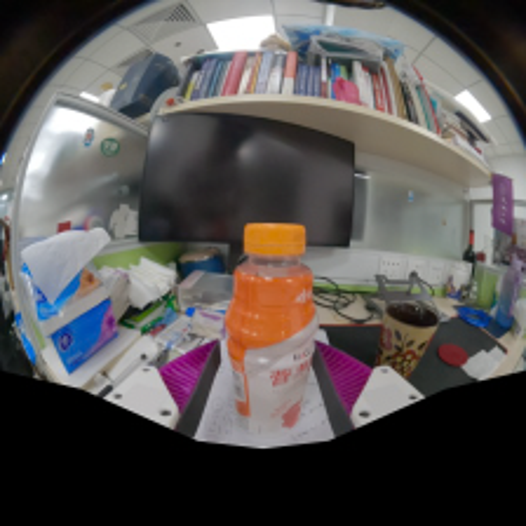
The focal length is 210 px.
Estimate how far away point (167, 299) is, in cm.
41.8
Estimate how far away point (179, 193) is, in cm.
43.3
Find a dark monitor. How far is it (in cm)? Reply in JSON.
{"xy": [207, 177], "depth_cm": 43.9}
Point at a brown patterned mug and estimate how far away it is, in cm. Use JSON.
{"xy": [407, 329], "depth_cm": 18.9}
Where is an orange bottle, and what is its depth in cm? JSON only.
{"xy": [271, 322], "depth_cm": 11.7}
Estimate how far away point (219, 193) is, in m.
0.454
